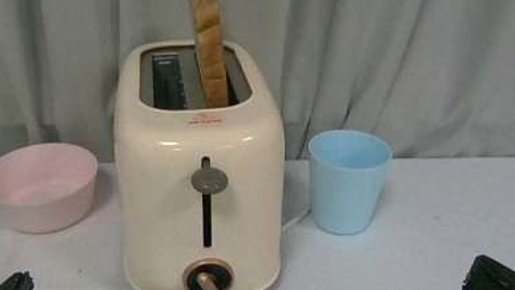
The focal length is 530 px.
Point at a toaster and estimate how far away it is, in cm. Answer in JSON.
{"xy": [200, 169], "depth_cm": 35.7}
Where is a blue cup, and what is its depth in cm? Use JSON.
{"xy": [338, 190], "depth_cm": 48.5}
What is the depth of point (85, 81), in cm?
55.5
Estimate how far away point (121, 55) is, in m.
0.537
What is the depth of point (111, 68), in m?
0.553
